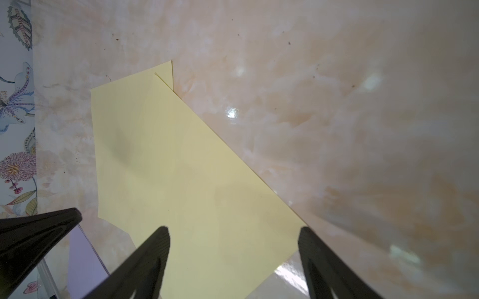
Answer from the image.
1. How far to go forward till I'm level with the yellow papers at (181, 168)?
Roughly 76 mm.
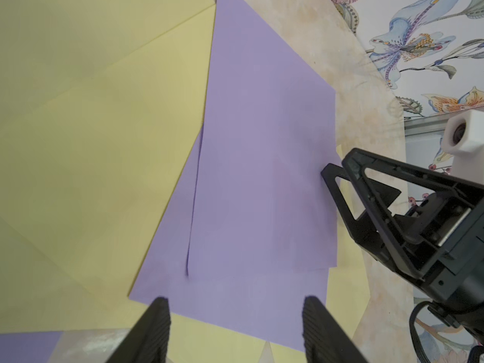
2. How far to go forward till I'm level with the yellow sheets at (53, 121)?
Roughly 44 mm.
